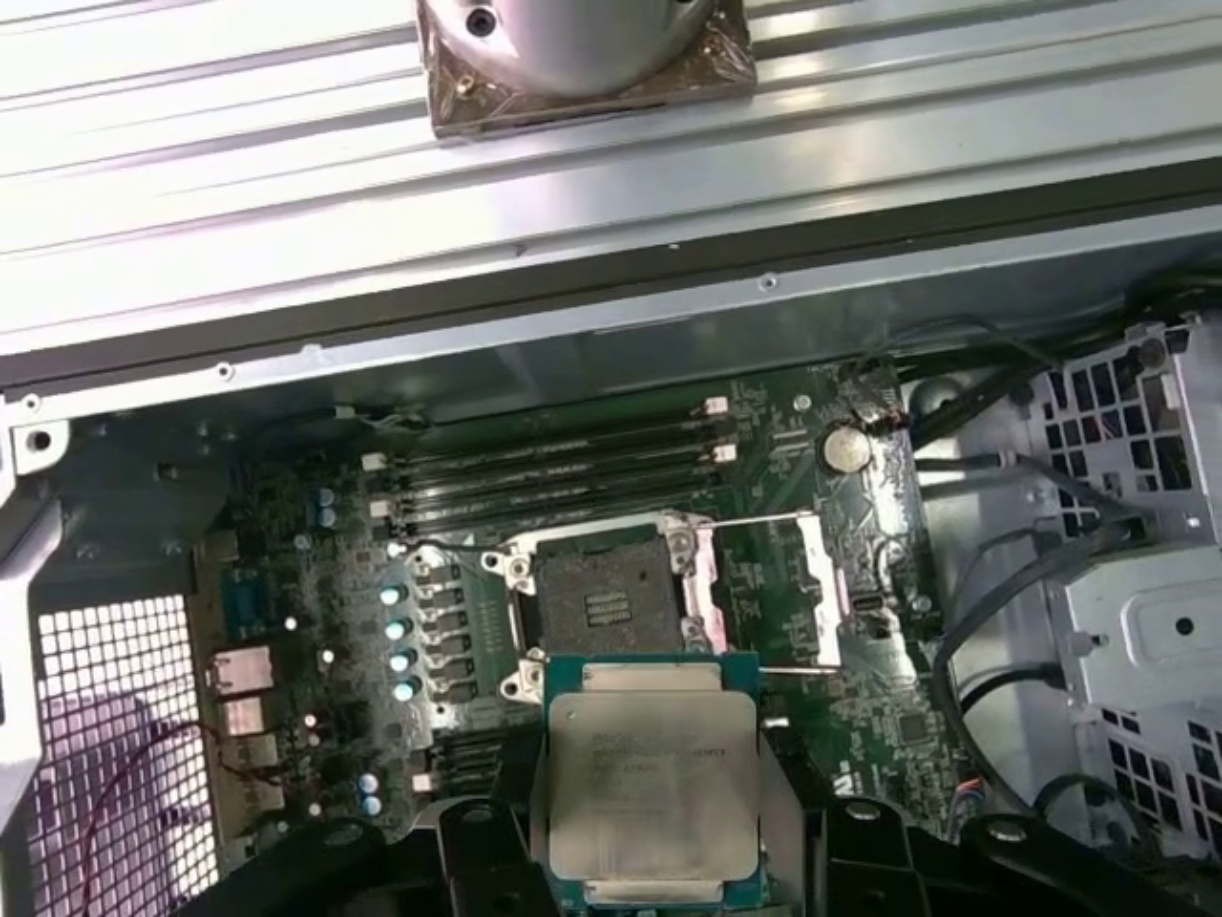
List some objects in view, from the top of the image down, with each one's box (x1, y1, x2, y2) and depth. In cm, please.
- silver round metal device: [424, 0, 714, 97], 33.4 cm
- black cable: [850, 315, 1060, 378], 32.1 cm
- black cable: [892, 329, 1077, 384], 34.8 cm
- green motherboard: [223, 365, 960, 837], 32.3 cm
- black cable: [242, 403, 433, 455], 31.2 cm
- silver round metal device: [823, 426, 873, 474], 32.7 cm
- black cable: [1016, 455, 1138, 520], 29.2 cm
- black cable: [959, 663, 1065, 716], 32.8 cm
- black cable: [76, 720, 281, 917], 23.3 cm
- black cable: [1033, 774, 1161, 858], 30.8 cm

